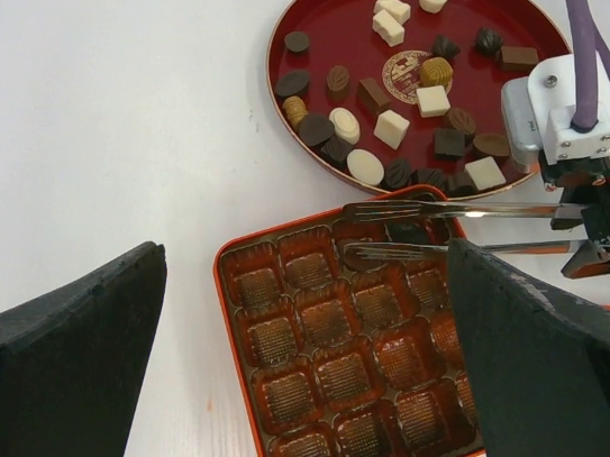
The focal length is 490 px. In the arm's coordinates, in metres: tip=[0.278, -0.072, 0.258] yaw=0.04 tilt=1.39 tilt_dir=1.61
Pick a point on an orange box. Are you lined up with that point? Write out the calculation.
Orange box: pixel (220, 261)
Where the gripper would land if lowered straight down: (311, 372)
Offset right in the picture: about -0.065 m
Offset up in the picture: about 0.071 m
Picture right, in the arm's axes = (cos(yaw), sin(yaw)) = (cos(0.04), sin(0.04)) = (0.999, 0.040)
Picture up, in the arm's axes = (-sin(yaw), cos(yaw)) = (-0.040, 0.999)
Move = offset right * picture right + offset up * picture up = -0.065 * (0.999, 0.040) + 0.071 * (-0.040, 0.999) = (-0.068, 0.068) m
Target = tip + move = (0.278, -0.072) + (-0.068, 0.068) = (0.210, -0.004) m
Length of the move = sqrt((-0.068)^2 + 0.068^2) = 0.096 m
Lined up (within 0.02 m)? 0.096 >= 0.02, so no
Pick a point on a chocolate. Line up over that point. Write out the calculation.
Chocolate: pixel (392, 128)
Where the gripper would land if lowered straight down: (311, 372)
Offset right in the picture: about 0.074 m
Offset up in the picture: about 0.204 m
Picture right, in the arm's axes = (cos(yaw), sin(yaw)) = (cos(0.04), sin(0.04)) = (0.999, 0.040)
Picture up, in the arm's axes = (-sin(yaw), cos(yaw)) = (-0.040, 0.999)
Move = offset right * picture right + offset up * picture up = 0.074 * (0.999, 0.040) + 0.204 * (-0.040, 0.999) = (0.066, 0.207) m
Target = tip + move = (0.278, -0.072) + (0.066, 0.207) = (0.344, 0.135) m
Length of the move = sqrt(0.066^2 + 0.207^2) = 0.217 m
Lined up already (within 0.02 m)? 0.217 >= 0.02, so no
